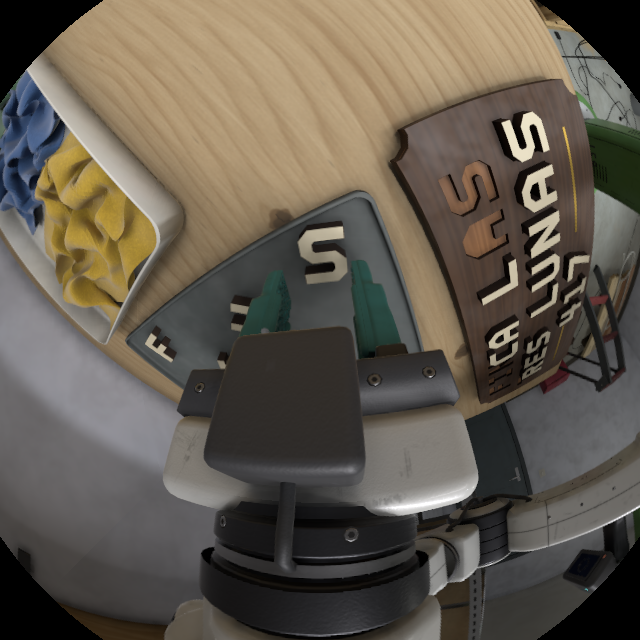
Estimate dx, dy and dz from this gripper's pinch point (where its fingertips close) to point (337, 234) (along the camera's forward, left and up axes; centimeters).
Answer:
(1.0, -1.4, 3.9)

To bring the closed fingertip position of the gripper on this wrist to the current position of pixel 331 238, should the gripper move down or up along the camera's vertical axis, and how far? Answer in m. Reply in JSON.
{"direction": "up", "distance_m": 0.036}

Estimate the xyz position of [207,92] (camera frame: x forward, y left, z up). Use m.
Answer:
(0.098, 0.083, 0.168)

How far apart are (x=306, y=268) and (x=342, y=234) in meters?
0.047

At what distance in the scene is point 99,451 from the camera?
0.227 meters

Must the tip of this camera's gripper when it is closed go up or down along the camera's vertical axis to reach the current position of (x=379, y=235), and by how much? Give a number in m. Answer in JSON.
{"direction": "up", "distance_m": 0.044}

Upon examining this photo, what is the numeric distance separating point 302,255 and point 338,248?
30 mm

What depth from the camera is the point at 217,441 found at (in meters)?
0.038

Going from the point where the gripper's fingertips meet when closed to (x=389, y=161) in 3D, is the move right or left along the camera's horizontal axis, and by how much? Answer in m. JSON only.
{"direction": "right", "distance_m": 0.053}

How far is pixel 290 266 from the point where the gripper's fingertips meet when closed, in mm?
57

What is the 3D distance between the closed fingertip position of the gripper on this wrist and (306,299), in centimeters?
7.2

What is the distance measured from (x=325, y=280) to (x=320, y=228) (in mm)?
46

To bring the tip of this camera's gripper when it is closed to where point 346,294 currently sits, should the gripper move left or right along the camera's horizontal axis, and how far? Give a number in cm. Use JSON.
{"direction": "right", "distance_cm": 2.6}

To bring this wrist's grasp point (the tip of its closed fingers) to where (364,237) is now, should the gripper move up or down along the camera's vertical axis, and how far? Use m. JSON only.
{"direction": "up", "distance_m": 0.043}

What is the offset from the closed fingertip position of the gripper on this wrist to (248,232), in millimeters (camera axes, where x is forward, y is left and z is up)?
(27, 61, 49)

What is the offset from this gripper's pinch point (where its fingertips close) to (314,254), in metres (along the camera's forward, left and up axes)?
(0.022, 0.004, 0.026)

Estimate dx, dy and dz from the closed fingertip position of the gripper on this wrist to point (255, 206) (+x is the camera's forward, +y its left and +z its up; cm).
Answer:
(1.2, 5.2, 6.6)

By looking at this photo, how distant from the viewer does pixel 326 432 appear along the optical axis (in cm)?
3.7

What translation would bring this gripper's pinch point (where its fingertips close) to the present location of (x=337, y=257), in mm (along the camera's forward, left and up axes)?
(24, -14, 24)

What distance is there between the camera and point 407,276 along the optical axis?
21.2 centimetres
